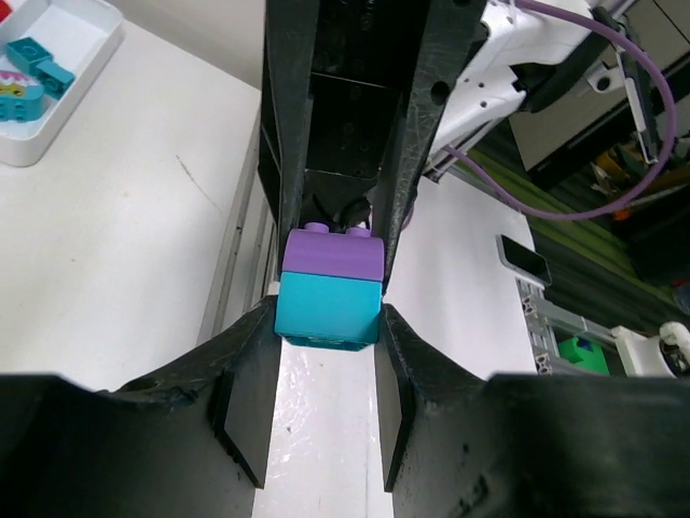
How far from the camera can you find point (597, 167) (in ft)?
13.756

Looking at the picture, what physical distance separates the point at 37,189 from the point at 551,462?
52.2 centimetres

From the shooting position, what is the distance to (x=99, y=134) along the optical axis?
1.628ft

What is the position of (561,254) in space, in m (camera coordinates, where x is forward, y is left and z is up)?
(3.134, -1.608, 0.065)

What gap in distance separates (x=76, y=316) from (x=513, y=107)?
0.503 m

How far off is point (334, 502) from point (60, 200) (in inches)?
16.62

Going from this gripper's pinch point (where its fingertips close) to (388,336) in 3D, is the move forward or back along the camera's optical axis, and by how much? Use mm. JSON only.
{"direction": "back", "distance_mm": 41}

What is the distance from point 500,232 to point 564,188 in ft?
11.232

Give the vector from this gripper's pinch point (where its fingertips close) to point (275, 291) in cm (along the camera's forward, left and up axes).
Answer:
(36.7, 7.9, -1.9)

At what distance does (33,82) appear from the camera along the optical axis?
442 millimetres

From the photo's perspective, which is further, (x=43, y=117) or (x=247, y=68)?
(x=247, y=68)

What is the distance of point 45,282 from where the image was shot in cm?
39.0

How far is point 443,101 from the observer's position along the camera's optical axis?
0.164 metres

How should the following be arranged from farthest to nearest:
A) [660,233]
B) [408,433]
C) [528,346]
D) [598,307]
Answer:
[660,233] → [598,307] → [528,346] → [408,433]

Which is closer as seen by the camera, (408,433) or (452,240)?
(408,433)

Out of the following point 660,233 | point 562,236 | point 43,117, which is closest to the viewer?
point 43,117

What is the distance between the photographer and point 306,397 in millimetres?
473

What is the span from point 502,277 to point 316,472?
0.546m

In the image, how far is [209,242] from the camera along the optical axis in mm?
508

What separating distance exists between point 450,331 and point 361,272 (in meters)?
0.562

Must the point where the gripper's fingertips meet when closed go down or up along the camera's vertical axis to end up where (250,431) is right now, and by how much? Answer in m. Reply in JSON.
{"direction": "down", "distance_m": 0.023}

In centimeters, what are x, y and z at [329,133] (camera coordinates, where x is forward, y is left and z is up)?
(20.4, 0.8, 6.2)

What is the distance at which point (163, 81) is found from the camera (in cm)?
59.1

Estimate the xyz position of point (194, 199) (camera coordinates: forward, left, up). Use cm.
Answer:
(52.6, 18.7, 7.9)

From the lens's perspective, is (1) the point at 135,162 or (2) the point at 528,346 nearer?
(1) the point at 135,162

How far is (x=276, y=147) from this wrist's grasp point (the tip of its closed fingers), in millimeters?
79

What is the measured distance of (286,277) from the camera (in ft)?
0.439
